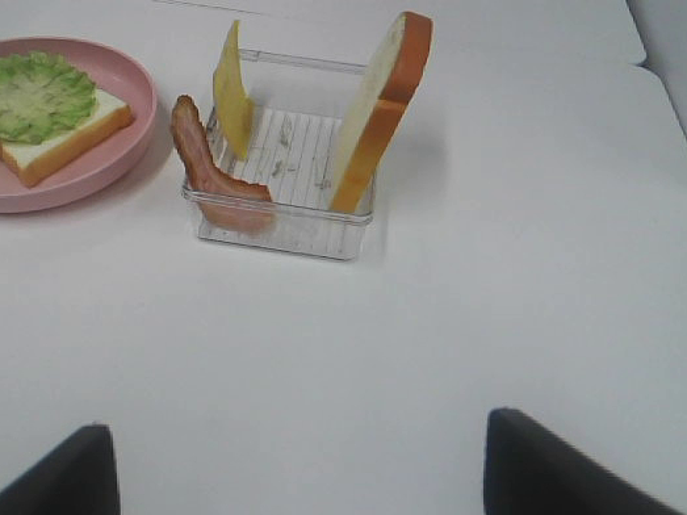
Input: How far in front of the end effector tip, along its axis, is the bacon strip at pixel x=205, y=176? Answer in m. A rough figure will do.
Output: 0.35 meters
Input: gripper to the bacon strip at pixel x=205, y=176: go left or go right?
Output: Left
